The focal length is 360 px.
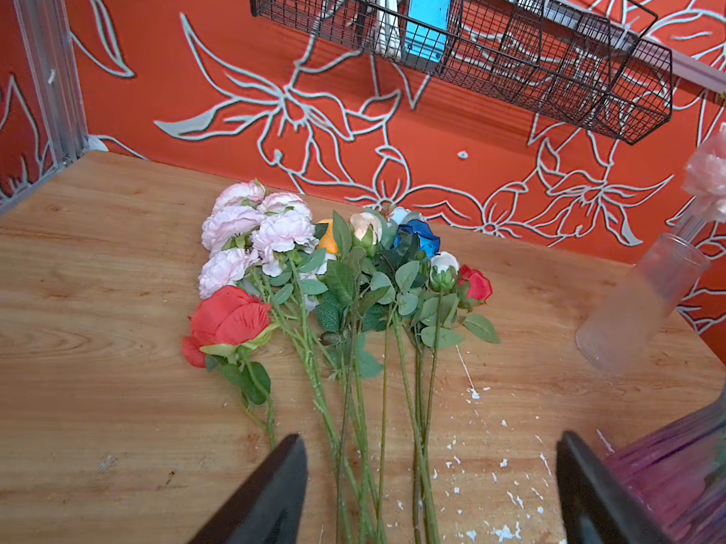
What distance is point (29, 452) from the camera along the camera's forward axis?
333 millimetres

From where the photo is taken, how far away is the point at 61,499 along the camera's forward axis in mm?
315

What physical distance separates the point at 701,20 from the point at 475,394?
68.2cm

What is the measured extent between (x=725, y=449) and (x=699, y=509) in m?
0.055

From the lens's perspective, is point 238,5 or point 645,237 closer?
point 238,5

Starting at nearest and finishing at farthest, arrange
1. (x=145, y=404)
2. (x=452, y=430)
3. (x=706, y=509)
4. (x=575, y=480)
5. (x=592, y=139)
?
(x=575, y=480)
(x=706, y=509)
(x=145, y=404)
(x=452, y=430)
(x=592, y=139)

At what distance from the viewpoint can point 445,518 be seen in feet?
1.102

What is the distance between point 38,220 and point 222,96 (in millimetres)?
280

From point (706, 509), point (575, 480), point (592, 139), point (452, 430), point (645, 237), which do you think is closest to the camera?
point (575, 480)

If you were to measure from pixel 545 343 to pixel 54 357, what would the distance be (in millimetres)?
572

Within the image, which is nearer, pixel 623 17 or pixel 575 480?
pixel 575 480

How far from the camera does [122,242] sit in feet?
1.667

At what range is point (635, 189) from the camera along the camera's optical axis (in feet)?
2.245

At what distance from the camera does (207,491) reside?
1.080 feet

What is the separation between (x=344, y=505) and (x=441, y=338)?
0.208 m

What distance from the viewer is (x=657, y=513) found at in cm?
28.3

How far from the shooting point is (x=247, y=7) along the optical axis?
53.5 centimetres

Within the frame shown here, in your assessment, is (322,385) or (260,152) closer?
(322,385)

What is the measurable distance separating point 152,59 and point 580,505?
0.711 m

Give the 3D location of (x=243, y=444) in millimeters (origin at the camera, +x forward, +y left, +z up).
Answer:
(358, 101, -143)

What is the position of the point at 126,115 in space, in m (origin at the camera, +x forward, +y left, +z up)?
(0.637, 0.367, 0.235)

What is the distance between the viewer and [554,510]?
1.155ft

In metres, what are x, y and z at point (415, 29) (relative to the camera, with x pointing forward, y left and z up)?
(0.400, -0.062, 0.266)
